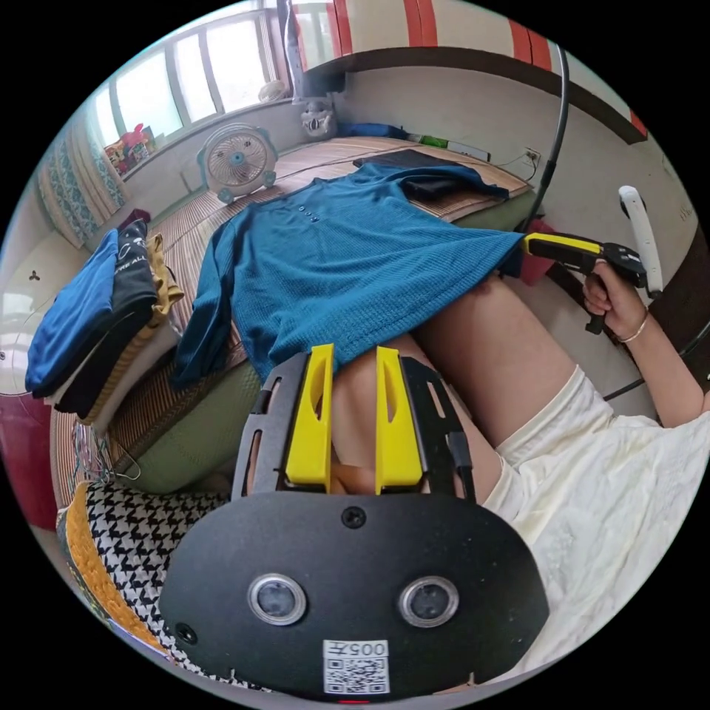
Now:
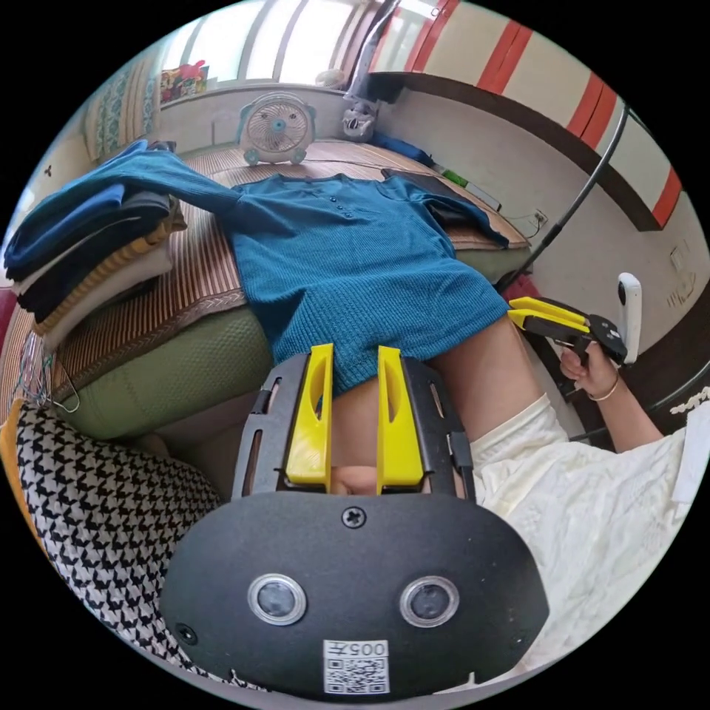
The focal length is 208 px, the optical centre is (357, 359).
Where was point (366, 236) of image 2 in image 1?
[347, 237]
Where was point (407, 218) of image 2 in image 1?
[386, 204]
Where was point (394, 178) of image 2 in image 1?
[367, 166]
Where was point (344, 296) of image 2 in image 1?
[327, 328]
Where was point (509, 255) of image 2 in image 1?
[513, 205]
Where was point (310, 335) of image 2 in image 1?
hidden
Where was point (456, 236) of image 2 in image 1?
[450, 205]
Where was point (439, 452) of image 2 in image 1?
on the gripper
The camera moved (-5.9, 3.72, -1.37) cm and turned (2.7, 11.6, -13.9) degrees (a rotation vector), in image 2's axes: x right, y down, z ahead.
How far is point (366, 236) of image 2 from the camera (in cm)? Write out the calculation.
Match in image 1: (347, 237)
Lens distortion: too large to triangulate
Depth ~ 44.0 cm
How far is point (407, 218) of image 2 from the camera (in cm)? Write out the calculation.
Match in image 1: (386, 204)
Lens distortion: too large to triangulate
Depth ~ 51.9 cm
